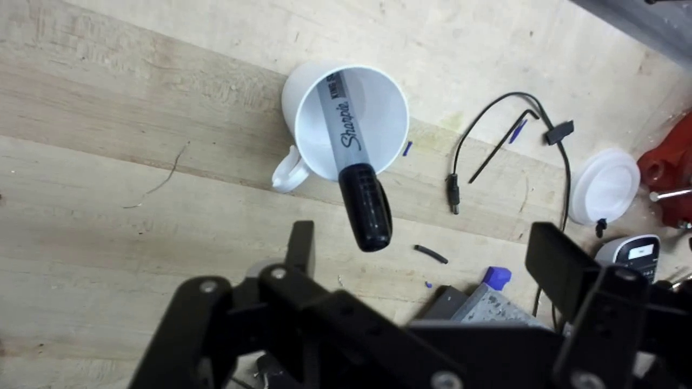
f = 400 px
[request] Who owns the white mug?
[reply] I can't tell from the photo who owns it.
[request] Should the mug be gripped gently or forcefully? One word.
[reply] Gently
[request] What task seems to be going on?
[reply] The robot seems to be putting a marker into a cup or taking it out.
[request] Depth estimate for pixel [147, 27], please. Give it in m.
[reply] 0.258
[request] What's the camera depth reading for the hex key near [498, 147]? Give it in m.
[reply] 0.378
